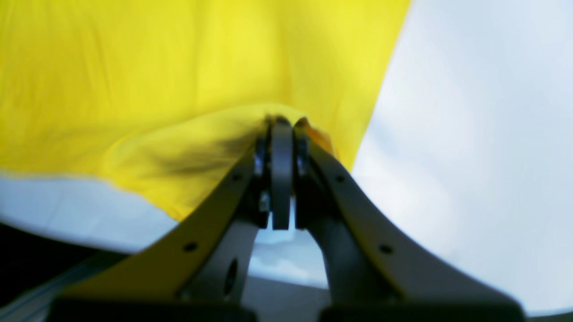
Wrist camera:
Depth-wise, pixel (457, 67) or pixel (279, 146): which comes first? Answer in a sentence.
The closer one is pixel (279, 146).
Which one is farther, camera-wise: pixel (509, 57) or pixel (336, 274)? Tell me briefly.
Pixel (509, 57), by depth.
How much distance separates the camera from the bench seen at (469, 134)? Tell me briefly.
17.1 centimetres, roughly.
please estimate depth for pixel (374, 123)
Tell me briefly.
About 18.3 centimetres from the camera.
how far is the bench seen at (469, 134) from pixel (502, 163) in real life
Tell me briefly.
roughly 3.0 centimetres
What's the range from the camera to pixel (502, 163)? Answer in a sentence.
It's 17.0 centimetres away.
